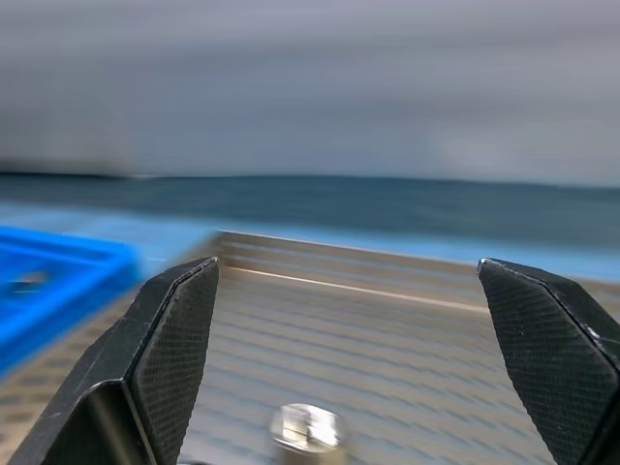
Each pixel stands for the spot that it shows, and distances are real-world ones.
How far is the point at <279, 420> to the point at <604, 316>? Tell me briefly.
That's roughly 16.8 cm.
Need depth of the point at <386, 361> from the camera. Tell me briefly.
The point at <386, 361> sits about 25.3 cm away.
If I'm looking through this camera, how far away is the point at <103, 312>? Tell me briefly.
Maybe 28.6 cm.
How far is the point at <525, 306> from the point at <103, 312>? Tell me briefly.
28.8 cm or so.
